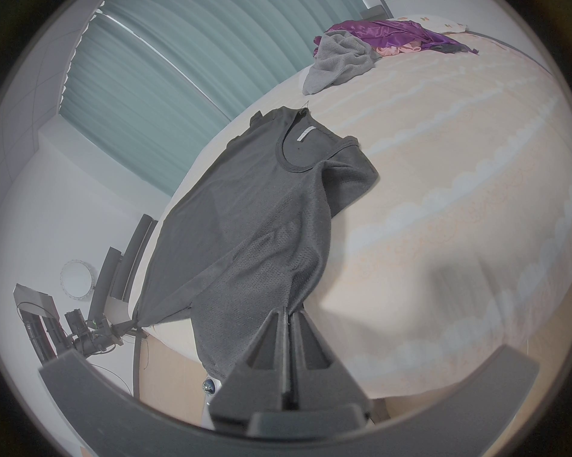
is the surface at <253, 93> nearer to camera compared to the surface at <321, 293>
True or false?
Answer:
false
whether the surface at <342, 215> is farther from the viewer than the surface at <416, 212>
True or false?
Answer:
true
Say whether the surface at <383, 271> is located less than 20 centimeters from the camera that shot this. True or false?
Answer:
true
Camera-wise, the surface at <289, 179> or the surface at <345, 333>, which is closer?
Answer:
the surface at <345, 333>
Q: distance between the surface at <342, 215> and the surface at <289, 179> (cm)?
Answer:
8.7 centimeters
